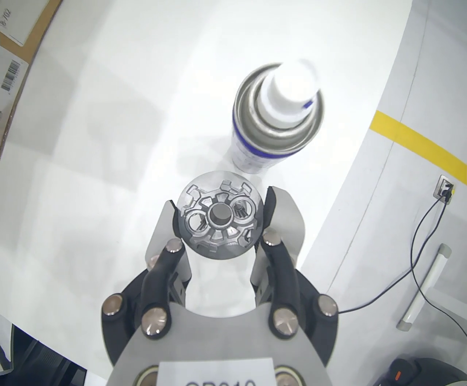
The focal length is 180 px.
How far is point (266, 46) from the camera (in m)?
0.168
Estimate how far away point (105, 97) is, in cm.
17.7
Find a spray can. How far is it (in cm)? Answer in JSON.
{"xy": [278, 113], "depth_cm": 6.8}
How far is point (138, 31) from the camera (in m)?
0.171
